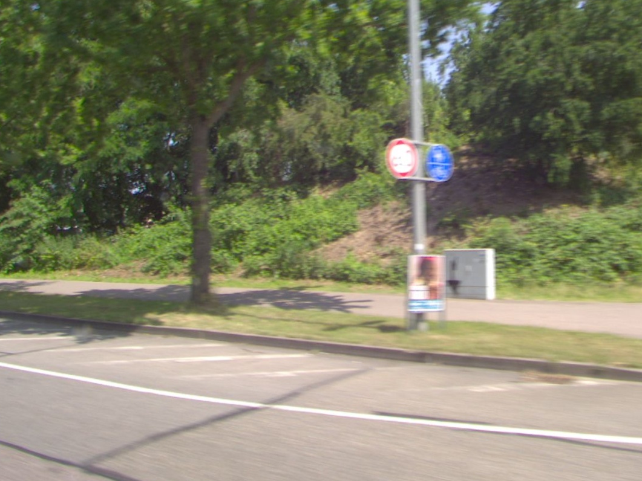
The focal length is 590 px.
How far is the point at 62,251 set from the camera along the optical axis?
26737mm

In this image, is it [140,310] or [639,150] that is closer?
[140,310]

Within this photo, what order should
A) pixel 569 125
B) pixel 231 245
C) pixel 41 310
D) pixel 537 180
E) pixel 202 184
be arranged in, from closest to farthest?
pixel 202 184
pixel 41 310
pixel 569 125
pixel 537 180
pixel 231 245

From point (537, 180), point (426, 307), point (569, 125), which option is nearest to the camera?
point (426, 307)

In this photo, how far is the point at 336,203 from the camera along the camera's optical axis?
22.6m

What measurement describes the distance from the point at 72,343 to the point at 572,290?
1098 cm

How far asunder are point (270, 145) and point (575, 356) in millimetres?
19227

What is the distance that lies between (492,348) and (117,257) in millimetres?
20093

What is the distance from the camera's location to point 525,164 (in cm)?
1943

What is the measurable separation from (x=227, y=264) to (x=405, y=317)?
36.3 feet

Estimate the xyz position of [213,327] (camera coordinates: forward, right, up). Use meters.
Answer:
(10.61, -1.84, -1.47)

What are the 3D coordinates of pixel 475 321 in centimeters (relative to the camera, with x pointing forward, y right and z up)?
(1031, 274, -138)

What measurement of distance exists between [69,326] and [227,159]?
17.6 meters

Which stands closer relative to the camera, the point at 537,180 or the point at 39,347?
the point at 39,347

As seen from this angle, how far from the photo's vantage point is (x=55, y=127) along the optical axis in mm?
16817

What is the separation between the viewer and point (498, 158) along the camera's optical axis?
1961 cm

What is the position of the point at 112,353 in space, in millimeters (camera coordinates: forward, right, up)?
(8944, -2985, -1584)

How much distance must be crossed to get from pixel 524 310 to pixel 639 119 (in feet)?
36.1

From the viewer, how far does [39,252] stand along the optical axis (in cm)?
2787

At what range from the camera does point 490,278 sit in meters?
13.3

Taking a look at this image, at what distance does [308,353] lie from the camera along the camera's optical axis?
28.6 feet

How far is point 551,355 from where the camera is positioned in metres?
7.29
